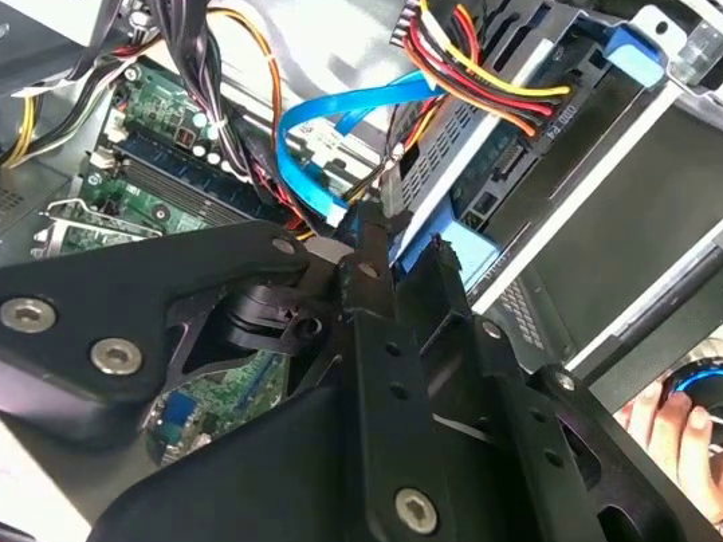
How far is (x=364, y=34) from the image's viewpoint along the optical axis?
295 millimetres

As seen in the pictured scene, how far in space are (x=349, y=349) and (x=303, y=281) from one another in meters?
0.027

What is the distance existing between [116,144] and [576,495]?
29.0cm

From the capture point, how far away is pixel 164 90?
299 mm

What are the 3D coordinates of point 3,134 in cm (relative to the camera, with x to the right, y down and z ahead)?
(-21.7, -8.2, 32.1)

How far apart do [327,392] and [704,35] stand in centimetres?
15.5

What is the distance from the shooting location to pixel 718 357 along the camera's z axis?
1.273ft

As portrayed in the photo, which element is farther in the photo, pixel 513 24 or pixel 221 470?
pixel 513 24

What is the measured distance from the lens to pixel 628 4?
150 millimetres

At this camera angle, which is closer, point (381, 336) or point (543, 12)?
point (381, 336)

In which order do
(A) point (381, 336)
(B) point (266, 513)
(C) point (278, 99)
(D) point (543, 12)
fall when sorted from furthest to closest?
(C) point (278, 99) → (D) point (543, 12) → (A) point (381, 336) → (B) point (266, 513)

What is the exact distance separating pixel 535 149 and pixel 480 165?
0.026 metres

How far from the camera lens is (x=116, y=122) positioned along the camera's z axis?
30.3cm

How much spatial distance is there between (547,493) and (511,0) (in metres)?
0.214

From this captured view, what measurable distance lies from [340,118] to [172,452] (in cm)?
28.2

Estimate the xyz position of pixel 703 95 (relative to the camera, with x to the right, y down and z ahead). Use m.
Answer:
(0.104, -0.053, 0.161)

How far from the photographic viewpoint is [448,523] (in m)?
0.062

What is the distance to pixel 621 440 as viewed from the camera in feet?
0.350

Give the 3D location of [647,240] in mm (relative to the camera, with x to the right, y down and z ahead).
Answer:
(119, -12, 220)

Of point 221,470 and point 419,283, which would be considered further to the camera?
point 419,283

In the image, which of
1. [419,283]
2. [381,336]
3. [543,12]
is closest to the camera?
[381,336]

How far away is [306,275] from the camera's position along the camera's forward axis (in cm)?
11.3

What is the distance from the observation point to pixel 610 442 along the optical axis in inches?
4.13
